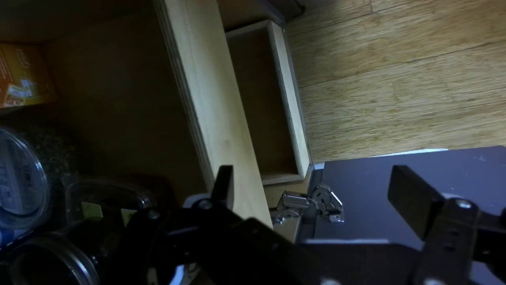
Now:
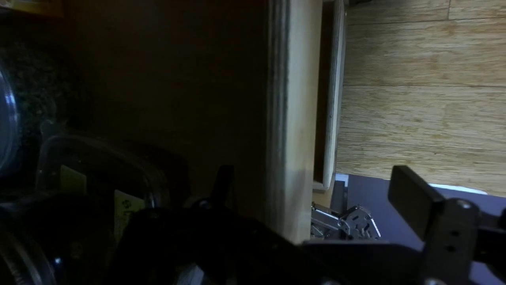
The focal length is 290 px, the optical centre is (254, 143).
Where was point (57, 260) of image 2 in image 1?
[93, 258]
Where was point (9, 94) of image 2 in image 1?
[37, 162]
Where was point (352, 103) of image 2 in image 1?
[315, 100]
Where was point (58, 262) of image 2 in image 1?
[94, 259]
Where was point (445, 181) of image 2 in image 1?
[412, 147]
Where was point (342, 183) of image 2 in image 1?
[321, 170]
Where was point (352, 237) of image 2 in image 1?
[321, 211]
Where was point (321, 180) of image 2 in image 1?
[297, 172]
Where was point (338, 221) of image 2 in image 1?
[306, 200]
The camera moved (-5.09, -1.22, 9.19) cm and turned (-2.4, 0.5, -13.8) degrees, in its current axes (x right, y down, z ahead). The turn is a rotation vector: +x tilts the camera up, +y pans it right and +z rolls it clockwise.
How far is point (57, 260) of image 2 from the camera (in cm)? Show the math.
Match in image 1: (93, 258)
Lens distortion: small
Corrected for the turn = (93, 258) rotated by (2.4, -0.5, 13.8) degrees = (71, 203)
Shift in y = 203 - 260 = -57 px
Pixels from centre = 203 - 143 = 60 px
Depth = (focal length * move down - pixels from centre * move ahead) / shift = (290 * (-1.22) - 60 * 9.19) / (-57) = (-353.8 - 551.4) / (-57) = -905.2 / (-57) = 15.9 cm
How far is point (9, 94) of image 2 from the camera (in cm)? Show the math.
Match in image 1: (37, 162)
Lens distortion: small
Corrected for the turn = (37, 162) rotated by (2.4, -0.5, 13.8) degrees = (36, 97)
Shift in x = 36 - 9 = 27 px
Pixels from centre = 36 - 254 = -218 px
Depth = (focal length * move right - pixels from centre * move ahead) / shift = (290 * (-5.09) - (-218) * 9.19) / 27 = (-1476.1 - (-2003.42)) / 27 = 527.32 / 27 = 19.5 cm
